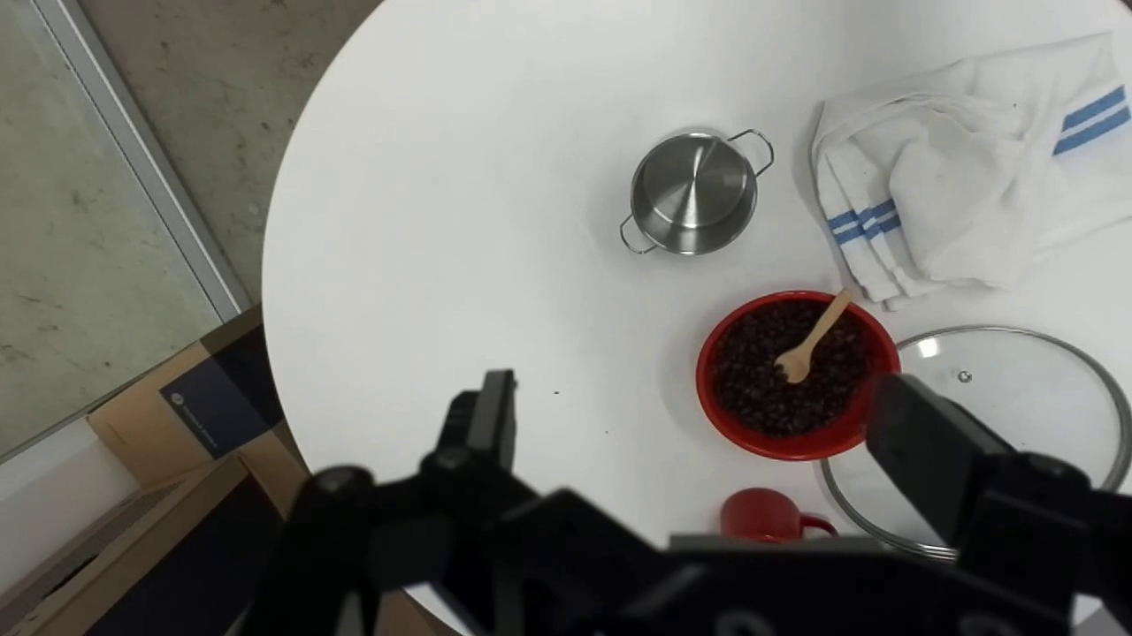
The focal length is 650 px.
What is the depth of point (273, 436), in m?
1.06
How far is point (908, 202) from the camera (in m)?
0.49
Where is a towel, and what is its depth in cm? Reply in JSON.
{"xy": [973, 155], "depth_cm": 46.0}
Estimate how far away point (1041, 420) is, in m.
0.54
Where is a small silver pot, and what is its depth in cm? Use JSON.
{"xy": [693, 179], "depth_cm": 52.5}
